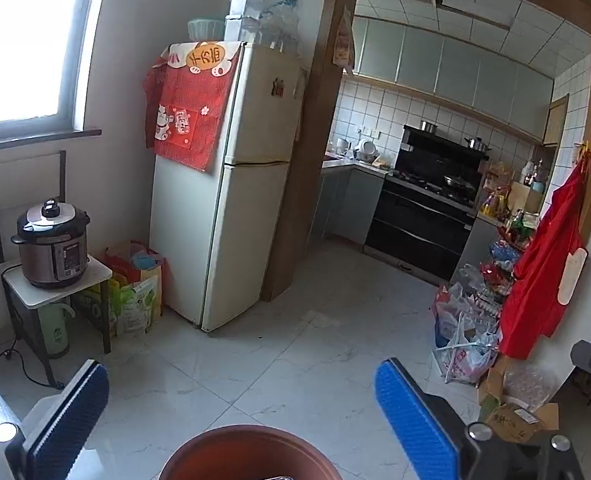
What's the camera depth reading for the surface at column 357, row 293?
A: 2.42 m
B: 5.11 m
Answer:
A
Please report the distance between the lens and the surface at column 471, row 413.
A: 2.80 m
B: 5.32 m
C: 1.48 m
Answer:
C
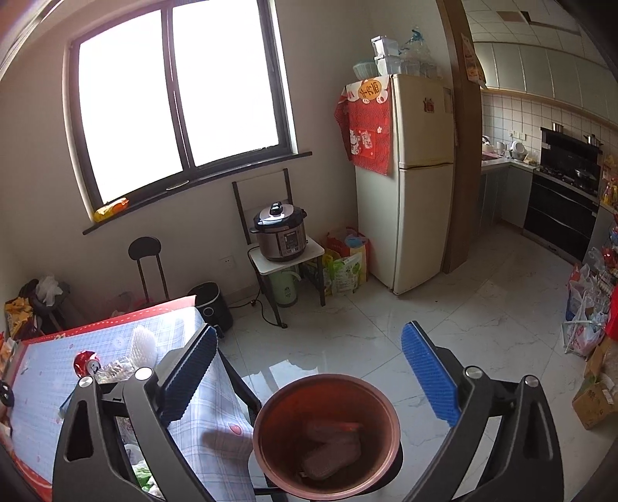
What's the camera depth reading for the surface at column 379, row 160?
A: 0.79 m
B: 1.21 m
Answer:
B
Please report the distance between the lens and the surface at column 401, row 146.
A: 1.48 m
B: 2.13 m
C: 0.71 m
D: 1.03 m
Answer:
D
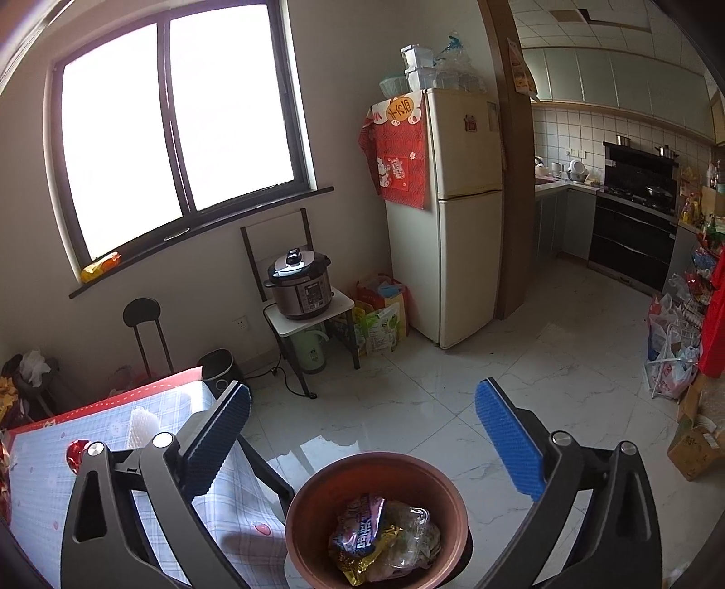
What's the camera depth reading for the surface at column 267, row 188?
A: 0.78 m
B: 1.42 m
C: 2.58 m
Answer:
B
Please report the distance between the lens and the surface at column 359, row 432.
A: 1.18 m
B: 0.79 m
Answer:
A
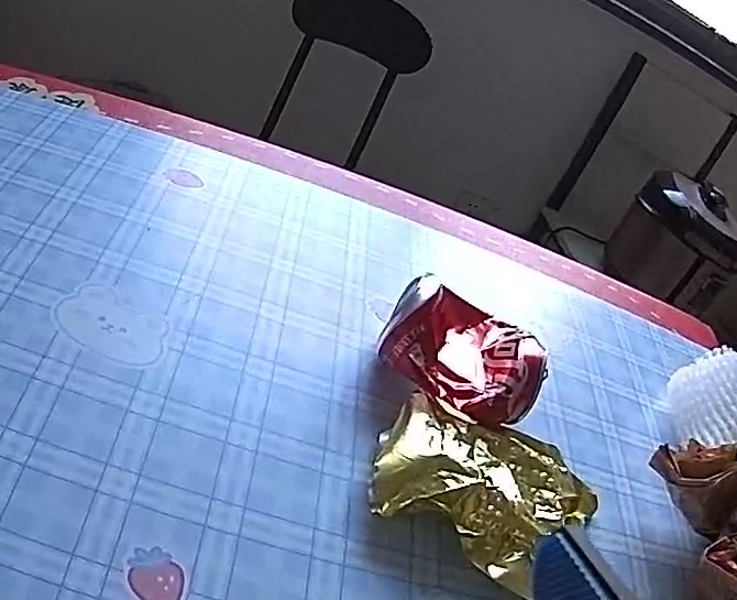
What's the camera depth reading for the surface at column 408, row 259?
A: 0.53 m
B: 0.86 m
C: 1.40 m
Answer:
A
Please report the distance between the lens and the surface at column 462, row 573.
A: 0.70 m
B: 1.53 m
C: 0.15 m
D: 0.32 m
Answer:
D
